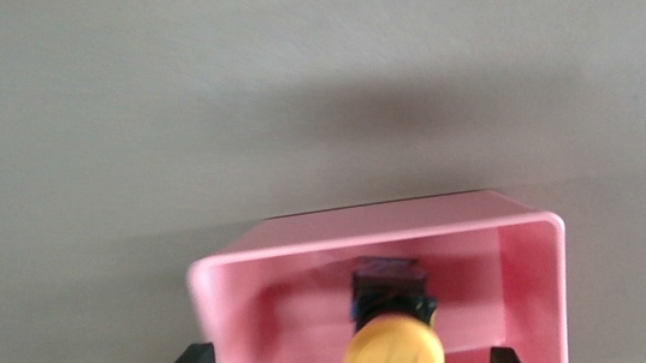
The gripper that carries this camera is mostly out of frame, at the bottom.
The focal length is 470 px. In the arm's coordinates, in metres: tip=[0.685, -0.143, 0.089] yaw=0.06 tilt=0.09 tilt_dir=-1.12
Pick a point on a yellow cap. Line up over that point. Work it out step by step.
Yellow cap: pixel (393, 361)
Spot straight below the gripper: (358, 332)
Gap right in the image ≈ 0.013 m
Gap up in the image ≈ -0.009 m
Image right, in the arm's axes = (cos(yaw), sin(yaw)) = (cos(0.06), sin(0.06)) = (0.998, 0.060)
Image up, in the arm's axes = (-sin(yaw), cos(yaw)) = (-0.060, 0.998)
Move = gap right × image right + gap up × image up = 0.013 × (0.998, 0.060) + (-0.009) × (-0.060, 0.998) = (0.014, -0.008) m
Goal = tip + move = (0.685, -0.143) + (0.014, -0.008) = (0.699, -0.151) m
Length of the move = √(0.014² + (-0.008)²) = 0.016 m
Lined up already (within 0.02 m)? 0.016 < 0.02, so yes
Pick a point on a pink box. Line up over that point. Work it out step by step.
Pink box: pixel (529, 261)
Spot straight below the gripper: (358, 332)
Gap right in the image ≈ 0.082 m
Gap up in the image ≈ 0.011 m
Image right, in the arm's axes = (cos(yaw), sin(yaw)) = (cos(0.06), sin(0.06)) = (0.998, 0.060)
Image up, in the arm's axes = (-sin(yaw), cos(yaw)) = (-0.060, 0.998)
Move = gap right × image right + gap up × image up = 0.082 × (0.998, 0.060) + 0.011 × (-0.060, 0.998) = (0.081, 0.016) m
Goal = tip + move = (0.685, -0.143) + (0.081, 0.016) = (0.766, -0.127) m
Length of the move = √(0.081² + 0.016²) = 0.083 m
Lined up already (within 0.02 m)? 0.083 ≥ 0.02, so no
